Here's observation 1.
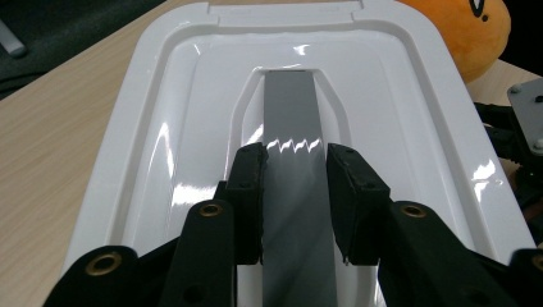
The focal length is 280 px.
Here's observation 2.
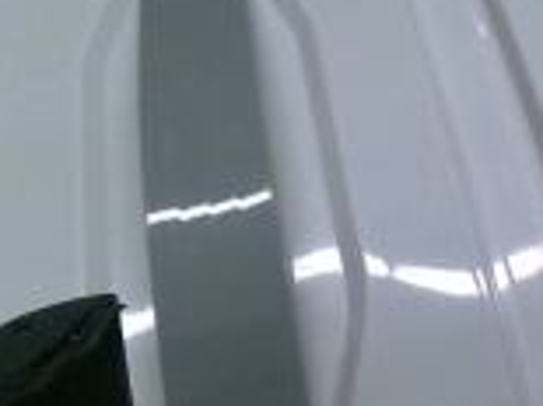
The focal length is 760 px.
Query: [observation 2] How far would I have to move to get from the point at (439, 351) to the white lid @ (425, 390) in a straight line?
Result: Roughly 0.8 centimeters.
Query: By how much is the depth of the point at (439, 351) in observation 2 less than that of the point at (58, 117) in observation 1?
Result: 17.9 centimeters.
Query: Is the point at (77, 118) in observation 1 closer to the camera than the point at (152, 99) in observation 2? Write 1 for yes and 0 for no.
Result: 0
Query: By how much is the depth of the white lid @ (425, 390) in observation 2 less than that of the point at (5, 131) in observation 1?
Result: 17.2 centimeters.
